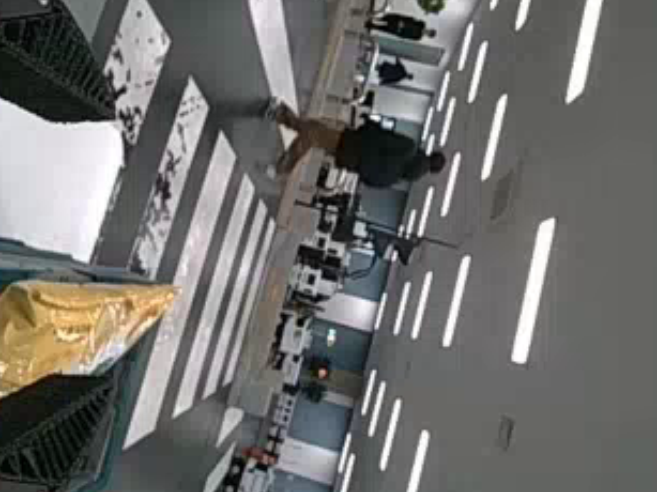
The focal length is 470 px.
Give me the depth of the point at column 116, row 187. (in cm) Depth: 201.7 centimeters.
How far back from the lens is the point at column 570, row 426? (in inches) Estimated at 121.0 inches.
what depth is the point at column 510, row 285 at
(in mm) 4784 millimeters from the camera.
